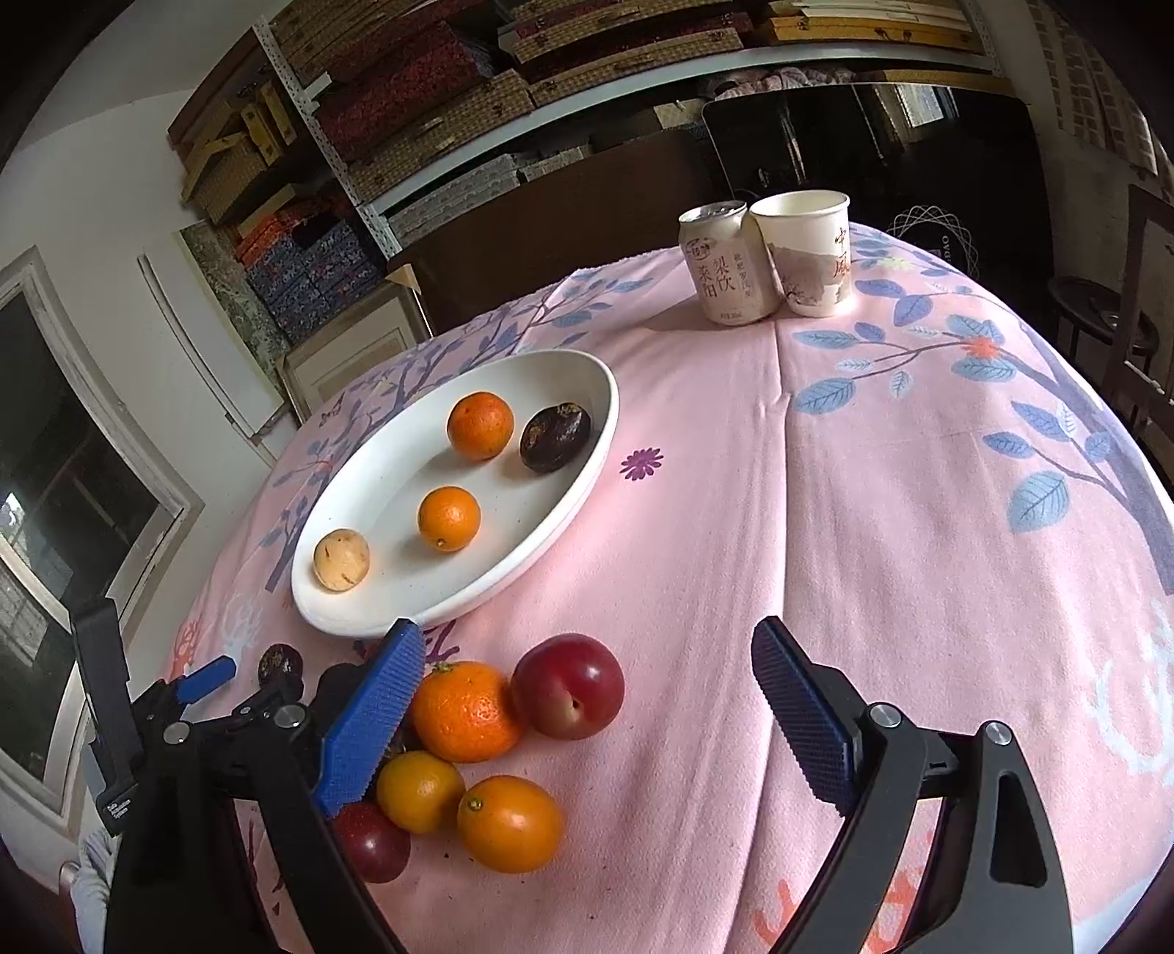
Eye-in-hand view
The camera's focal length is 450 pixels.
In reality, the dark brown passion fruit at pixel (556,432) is 4.7 cm wide.
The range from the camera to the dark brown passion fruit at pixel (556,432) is 25.8 cm.
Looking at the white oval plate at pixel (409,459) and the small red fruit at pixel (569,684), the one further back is the white oval plate.
